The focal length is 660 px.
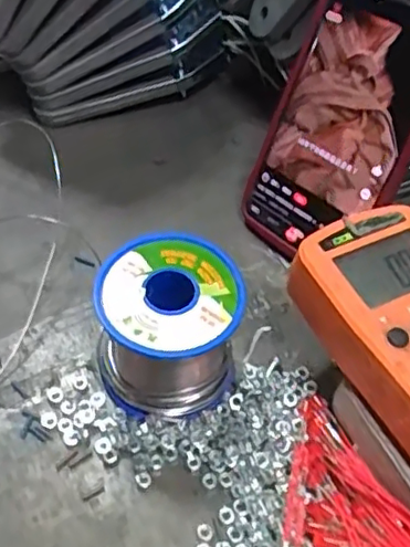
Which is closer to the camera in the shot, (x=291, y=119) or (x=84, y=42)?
(x=291, y=119)

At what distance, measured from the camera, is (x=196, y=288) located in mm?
296

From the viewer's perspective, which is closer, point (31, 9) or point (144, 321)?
point (144, 321)

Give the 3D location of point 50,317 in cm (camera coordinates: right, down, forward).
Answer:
(-8.4, 2.4, 35.9)

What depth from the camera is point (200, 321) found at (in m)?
0.286

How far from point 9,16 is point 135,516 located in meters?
0.293

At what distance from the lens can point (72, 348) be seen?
0.344 meters

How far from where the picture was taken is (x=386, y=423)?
27.3cm

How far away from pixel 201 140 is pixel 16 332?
19.0 cm

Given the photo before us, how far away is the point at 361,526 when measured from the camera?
0.917ft

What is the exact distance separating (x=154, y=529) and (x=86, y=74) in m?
0.291

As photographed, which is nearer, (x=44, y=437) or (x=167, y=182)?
(x=44, y=437)

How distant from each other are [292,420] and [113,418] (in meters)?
0.085

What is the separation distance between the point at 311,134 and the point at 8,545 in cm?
25.3

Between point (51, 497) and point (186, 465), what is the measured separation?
6.2cm

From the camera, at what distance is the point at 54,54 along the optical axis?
41.8 cm

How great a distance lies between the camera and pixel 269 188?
0.392m

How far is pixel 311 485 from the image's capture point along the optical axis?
29.9cm

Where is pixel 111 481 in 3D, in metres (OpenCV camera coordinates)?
(-0.042, 0.093, 0.301)

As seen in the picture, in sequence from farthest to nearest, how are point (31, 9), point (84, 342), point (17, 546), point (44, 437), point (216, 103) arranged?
point (216, 103), point (31, 9), point (84, 342), point (44, 437), point (17, 546)

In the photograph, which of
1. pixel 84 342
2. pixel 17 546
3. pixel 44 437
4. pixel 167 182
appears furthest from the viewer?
pixel 167 182

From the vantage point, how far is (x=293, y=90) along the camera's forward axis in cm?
37.1

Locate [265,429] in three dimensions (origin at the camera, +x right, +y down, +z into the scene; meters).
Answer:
(0.028, 0.072, 0.312)
